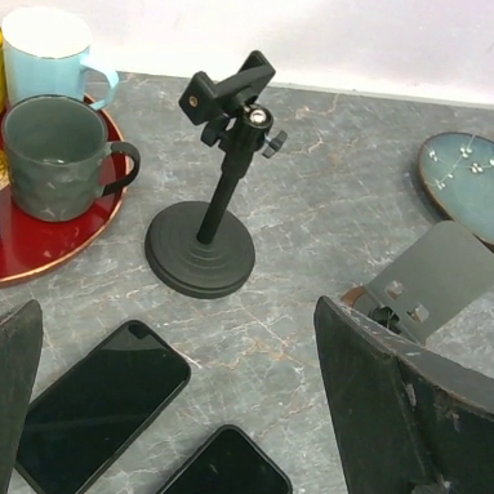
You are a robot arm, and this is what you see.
Of the pair the phone stand at (197, 244) and the black phone at (97, 408), the one farther out is the phone stand.
The overall length of the black phone at (97, 408) works out to 6in.
The distance of the black phone at (97, 408) from the phone stand at (197, 244) is about 7in.
A grasp on the black phone at (97, 408) requires a jaw opening of about 3in.
